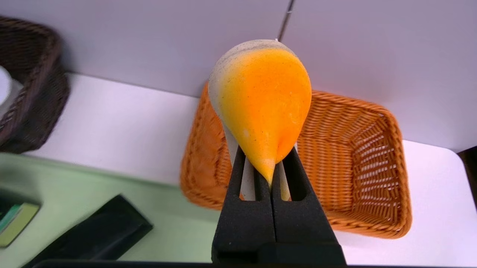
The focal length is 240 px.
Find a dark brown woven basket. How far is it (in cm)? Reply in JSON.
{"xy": [30, 44], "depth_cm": 35.4}
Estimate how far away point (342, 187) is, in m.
0.386
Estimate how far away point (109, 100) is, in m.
0.425
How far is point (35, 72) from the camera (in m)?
0.310
